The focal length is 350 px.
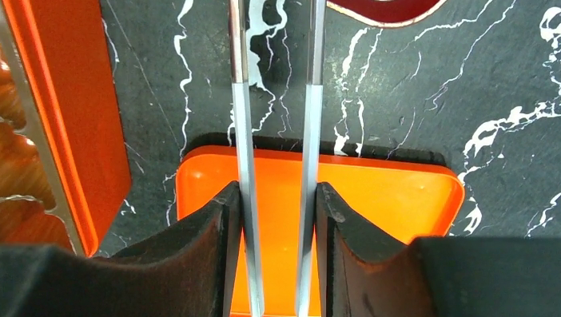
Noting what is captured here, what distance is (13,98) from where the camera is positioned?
0.160 m

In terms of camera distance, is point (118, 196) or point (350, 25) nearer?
point (350, 25)

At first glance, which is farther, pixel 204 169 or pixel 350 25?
pixel 204 169

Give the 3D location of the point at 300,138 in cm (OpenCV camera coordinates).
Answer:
(1.2, -1.2, 21.5)

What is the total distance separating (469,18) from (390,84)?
0.169 feet

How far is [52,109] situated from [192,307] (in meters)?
0.112

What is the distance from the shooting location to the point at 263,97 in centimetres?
19.9

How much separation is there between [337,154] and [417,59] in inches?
2.91

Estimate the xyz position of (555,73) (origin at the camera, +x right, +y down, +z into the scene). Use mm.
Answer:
(159, -49, 189)

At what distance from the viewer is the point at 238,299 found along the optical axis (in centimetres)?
30.4

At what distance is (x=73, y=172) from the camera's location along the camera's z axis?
0.530 ft

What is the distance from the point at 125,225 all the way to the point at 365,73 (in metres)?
0.198

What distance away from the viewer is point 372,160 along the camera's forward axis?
8.46 inches

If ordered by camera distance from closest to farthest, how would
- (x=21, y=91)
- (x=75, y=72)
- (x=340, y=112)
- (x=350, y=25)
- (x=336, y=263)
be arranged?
(x=336, y=263) < (x=21, y=91) < (x=75, y=72) < (x=350, y=25) < (x=340, y=112)

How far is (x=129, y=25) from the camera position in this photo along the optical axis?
0.579 feet

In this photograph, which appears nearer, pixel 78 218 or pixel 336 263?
pixel 336 263

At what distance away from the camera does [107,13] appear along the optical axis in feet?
0.568

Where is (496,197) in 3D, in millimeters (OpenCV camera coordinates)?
(157, 28, 243)

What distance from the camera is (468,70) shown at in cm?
18.9

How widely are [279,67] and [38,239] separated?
0.543 feet

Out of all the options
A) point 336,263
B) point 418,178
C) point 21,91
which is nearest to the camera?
point 336,263

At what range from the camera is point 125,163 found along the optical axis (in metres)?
0.222

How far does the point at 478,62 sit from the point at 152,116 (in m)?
0.189
